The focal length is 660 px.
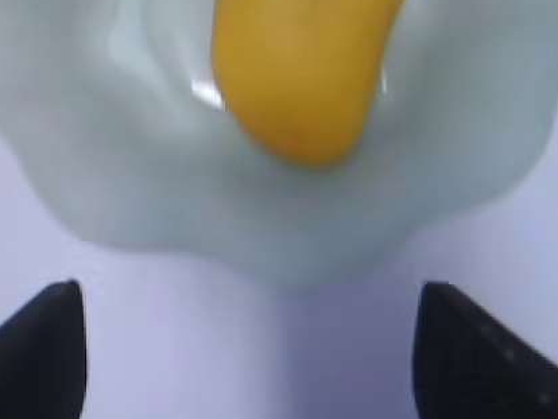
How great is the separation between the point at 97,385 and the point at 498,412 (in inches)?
7.78

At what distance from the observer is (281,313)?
25.8cm

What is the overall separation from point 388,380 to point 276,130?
109 millimetres

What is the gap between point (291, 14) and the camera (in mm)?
197

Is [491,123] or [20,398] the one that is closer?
[20,398]

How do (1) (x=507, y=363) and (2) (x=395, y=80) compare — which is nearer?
(1) (x=507, y=363)

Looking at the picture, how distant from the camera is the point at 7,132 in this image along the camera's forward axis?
21.3 cm

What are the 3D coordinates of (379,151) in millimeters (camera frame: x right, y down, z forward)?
(39, -23, 258)

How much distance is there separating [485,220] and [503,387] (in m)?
0.18

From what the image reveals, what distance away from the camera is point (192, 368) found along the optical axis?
25.8 centimetres

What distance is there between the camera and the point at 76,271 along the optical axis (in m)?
0.26

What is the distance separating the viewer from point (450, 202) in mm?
259

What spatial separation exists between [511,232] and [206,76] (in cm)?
13.0

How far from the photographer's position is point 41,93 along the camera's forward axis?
0.23m

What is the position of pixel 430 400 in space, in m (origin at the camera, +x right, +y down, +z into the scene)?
(0.025, 0.031, 0.115)

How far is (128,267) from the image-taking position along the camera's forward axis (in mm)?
257

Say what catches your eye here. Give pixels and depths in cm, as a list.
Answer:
- mango (313, 3): 19.8 cm
